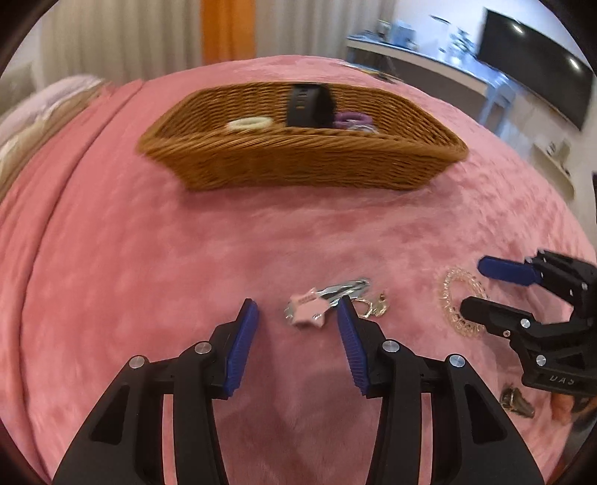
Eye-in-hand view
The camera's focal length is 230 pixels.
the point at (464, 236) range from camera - 17.0 cm.
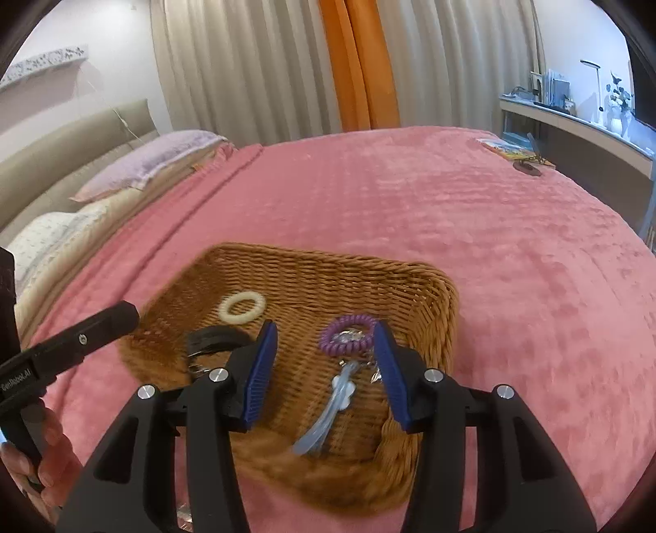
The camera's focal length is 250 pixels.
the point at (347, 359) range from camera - 19.1 cm.
